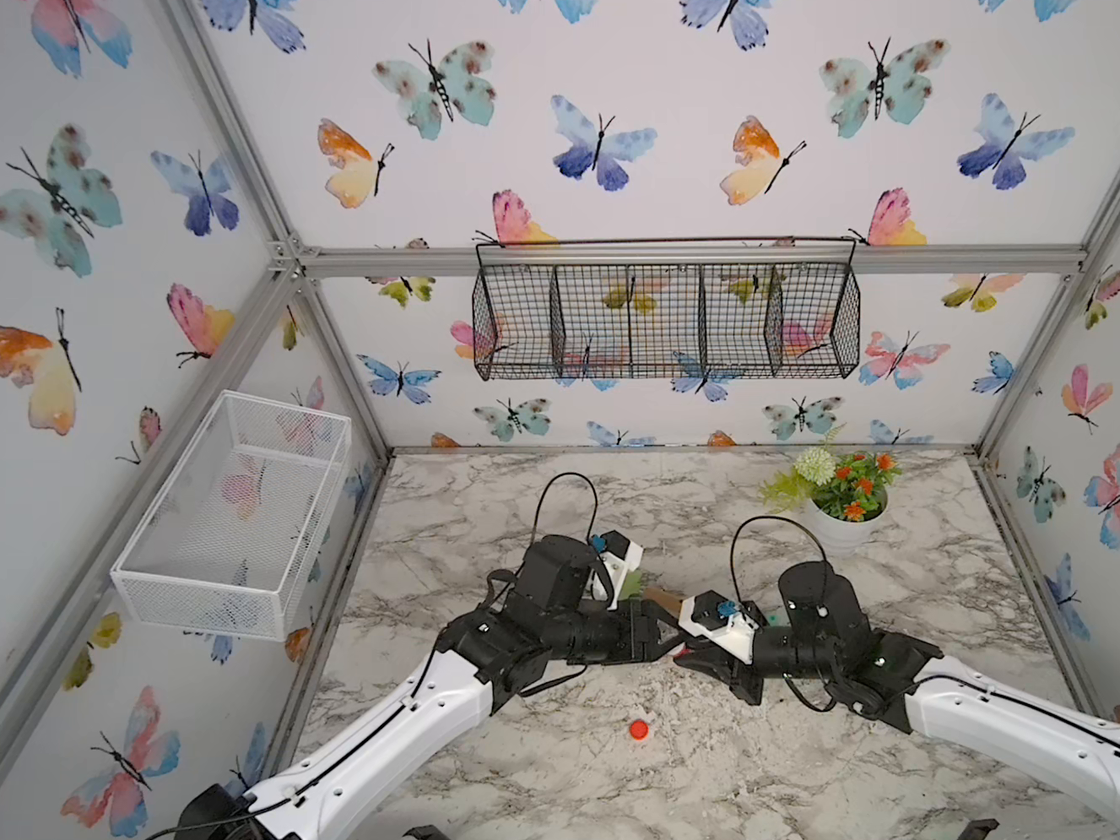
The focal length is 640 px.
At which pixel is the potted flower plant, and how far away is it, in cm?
(841, 495), 99.5 cm
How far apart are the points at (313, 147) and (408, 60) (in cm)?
17.9
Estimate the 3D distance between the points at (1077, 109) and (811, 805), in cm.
96.3
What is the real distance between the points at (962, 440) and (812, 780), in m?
0.766
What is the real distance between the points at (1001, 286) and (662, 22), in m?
0.642
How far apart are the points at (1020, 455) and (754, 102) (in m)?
0.781
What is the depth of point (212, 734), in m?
0.752
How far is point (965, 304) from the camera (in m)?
1.042
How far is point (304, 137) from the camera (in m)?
0.842
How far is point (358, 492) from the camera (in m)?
1.217
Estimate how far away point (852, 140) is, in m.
0.851
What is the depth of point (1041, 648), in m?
0.973
